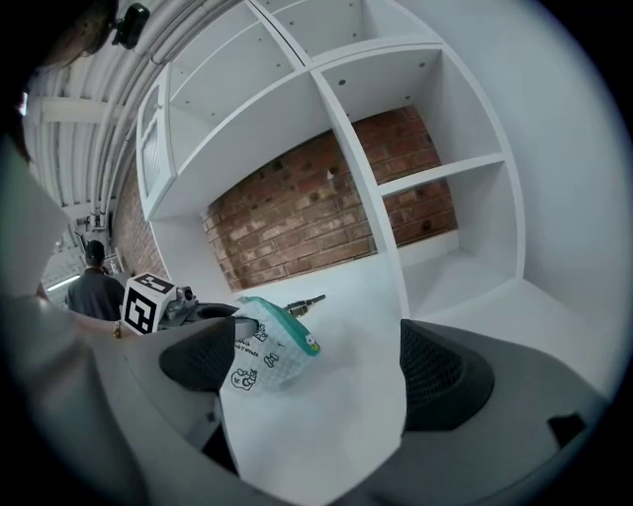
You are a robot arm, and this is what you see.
Check if the spot at (404,167) is closer to camera than the spot at (342,377). Yes or no? No
Point to the pouch, then give the depth in m. Answer 'none' if you can't see it. (265,351), 0.178 m
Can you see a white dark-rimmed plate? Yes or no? No
